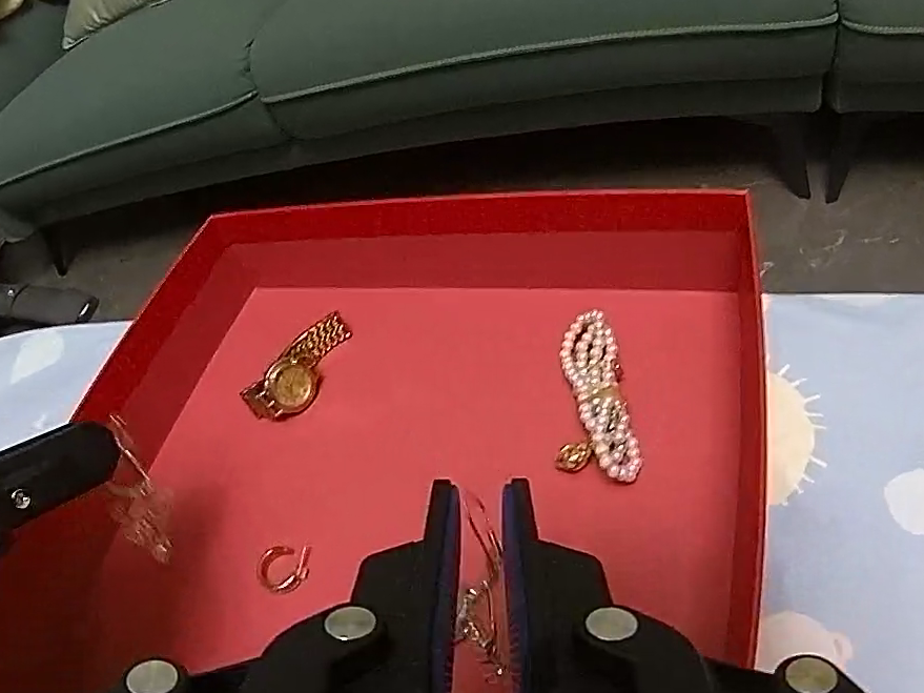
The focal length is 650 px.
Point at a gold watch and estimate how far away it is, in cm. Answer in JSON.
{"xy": [286, 389], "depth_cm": 25.4}
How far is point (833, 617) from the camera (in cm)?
15.1
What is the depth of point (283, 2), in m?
0.80
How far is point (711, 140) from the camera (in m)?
0.95
